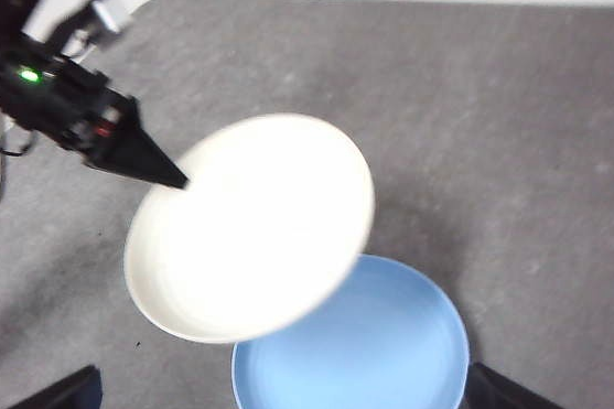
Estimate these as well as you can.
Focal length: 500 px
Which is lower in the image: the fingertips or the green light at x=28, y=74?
the fingertips

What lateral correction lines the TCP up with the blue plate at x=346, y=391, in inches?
right by 2.1 in

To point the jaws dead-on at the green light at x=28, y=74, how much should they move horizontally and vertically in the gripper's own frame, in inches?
left by 6.7 in; up by 2.7 in

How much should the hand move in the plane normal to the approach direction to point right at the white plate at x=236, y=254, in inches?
left by 1.5 in; down by 2.5 in

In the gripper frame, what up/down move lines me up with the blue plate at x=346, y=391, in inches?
down by 7.3 in

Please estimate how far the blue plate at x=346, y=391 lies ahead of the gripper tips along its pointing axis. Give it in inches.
about 9.8 in

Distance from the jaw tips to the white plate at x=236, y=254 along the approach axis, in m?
about 0.259 m

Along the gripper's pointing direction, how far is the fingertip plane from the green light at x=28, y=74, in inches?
about 10.0 in

